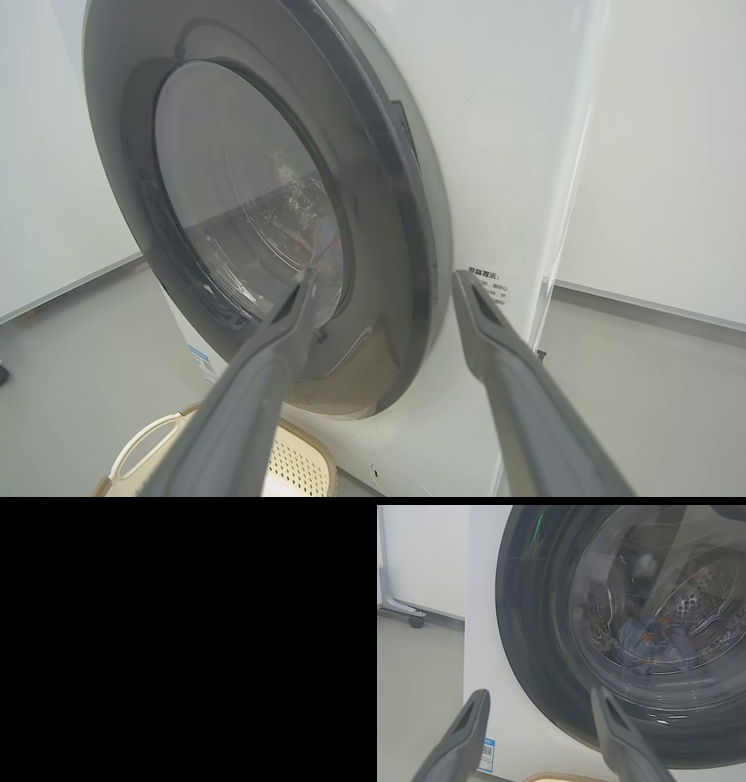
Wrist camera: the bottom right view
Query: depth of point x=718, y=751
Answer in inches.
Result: 14.9 inches
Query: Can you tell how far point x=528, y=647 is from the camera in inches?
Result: 13.2 inches
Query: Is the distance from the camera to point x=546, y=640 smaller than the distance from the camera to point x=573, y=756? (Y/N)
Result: Y
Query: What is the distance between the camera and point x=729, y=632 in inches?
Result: 13.4 inches
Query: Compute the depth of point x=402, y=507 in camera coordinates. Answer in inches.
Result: 28.9 inches
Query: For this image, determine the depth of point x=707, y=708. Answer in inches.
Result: 14.8 inches
